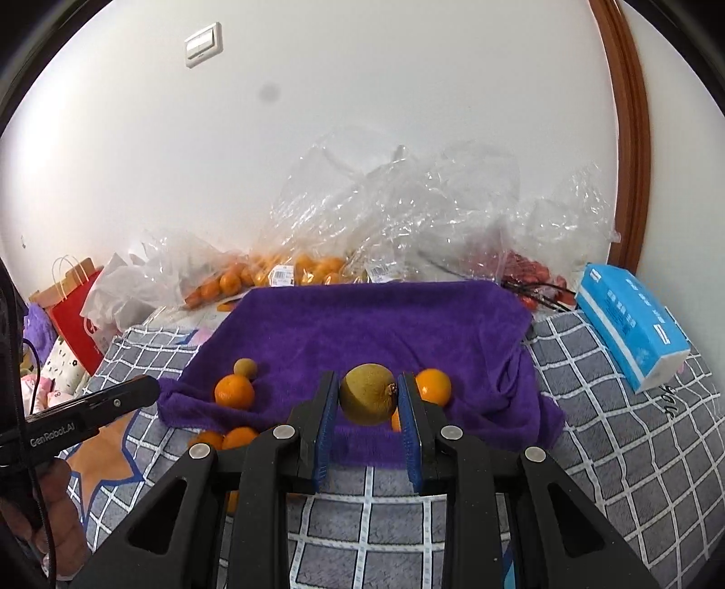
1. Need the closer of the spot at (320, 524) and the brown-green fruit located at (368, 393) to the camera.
the brown-green fruit located at (368, 393)
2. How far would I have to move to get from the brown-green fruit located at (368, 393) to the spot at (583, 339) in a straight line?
0.265 meters
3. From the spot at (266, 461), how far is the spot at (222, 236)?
0.558 meters
